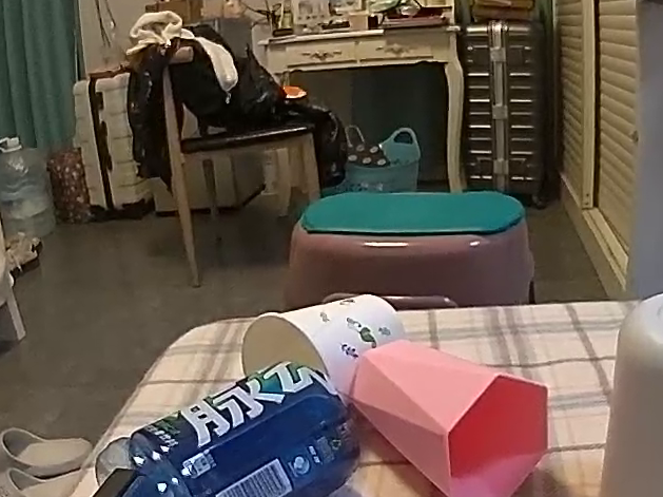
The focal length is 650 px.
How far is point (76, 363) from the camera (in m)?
1.499
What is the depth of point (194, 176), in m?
2.327
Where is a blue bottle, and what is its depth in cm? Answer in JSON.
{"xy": [253, 454], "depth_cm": 26.0}
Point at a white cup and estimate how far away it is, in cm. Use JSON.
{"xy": [324, 335], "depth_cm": 34.6}
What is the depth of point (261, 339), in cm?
35.7
